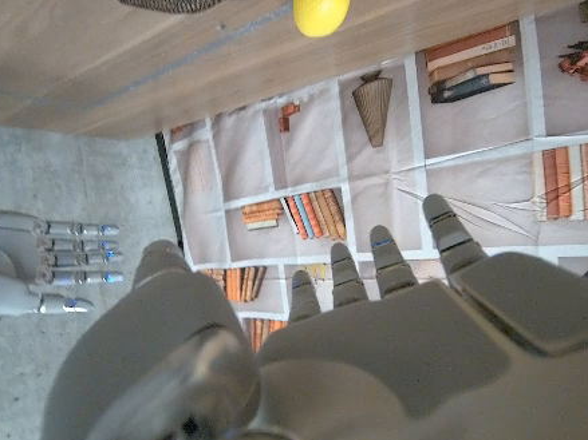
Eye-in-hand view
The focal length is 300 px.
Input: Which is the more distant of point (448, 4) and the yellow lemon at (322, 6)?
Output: point (448, 4)
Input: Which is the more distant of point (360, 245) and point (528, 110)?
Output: point (360, 245)
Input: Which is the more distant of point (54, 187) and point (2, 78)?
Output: point (54, 187)
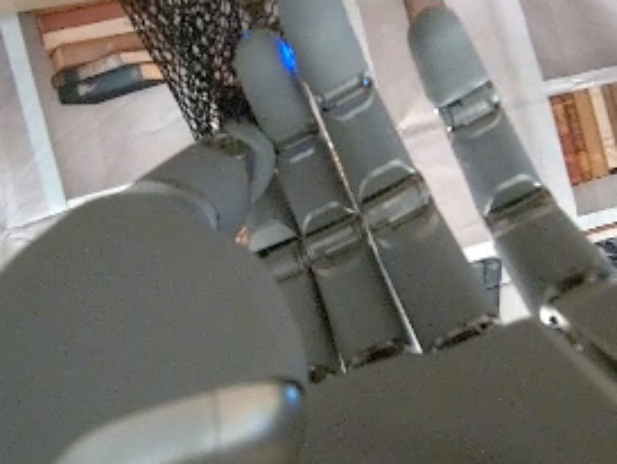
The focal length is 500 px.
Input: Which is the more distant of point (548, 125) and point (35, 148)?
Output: point (548, 125)
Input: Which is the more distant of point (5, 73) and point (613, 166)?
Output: point (613, 166)
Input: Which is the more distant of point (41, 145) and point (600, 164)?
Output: point (600, 164)
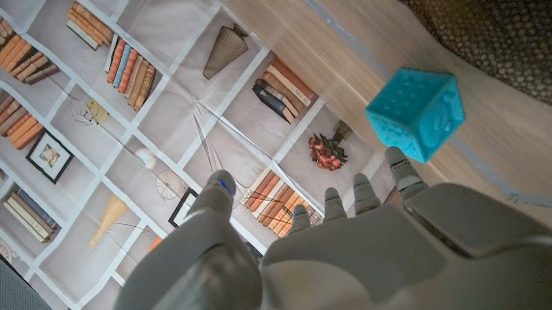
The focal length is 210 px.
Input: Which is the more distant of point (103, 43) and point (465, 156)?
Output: point (103, 43)
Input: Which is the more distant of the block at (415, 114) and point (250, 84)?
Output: point (250, 84)
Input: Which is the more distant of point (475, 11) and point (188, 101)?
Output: point (188, 101)
